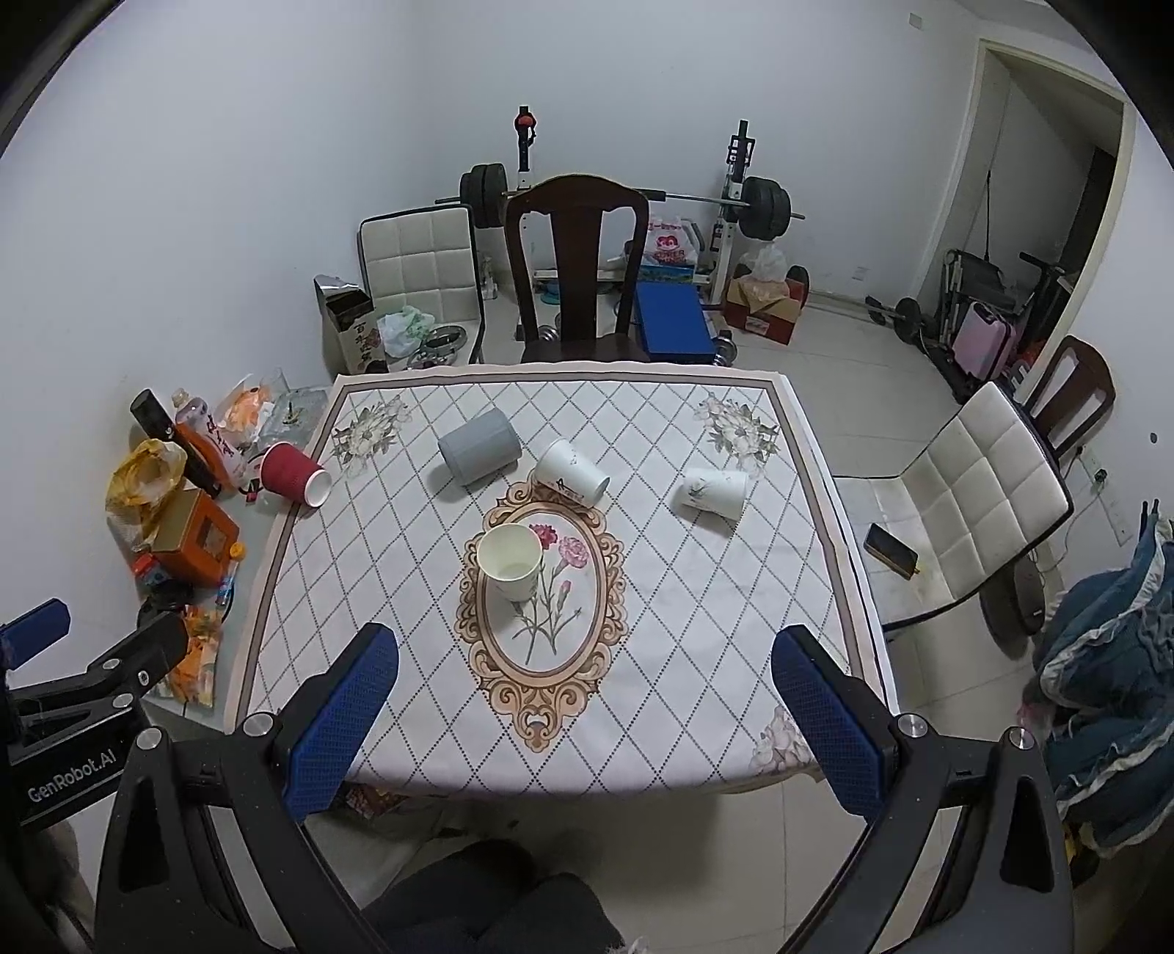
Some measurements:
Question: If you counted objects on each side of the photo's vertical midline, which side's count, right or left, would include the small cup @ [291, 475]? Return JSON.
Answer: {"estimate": "left"}

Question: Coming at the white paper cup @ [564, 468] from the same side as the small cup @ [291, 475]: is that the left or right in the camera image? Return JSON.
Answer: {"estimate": "left"}

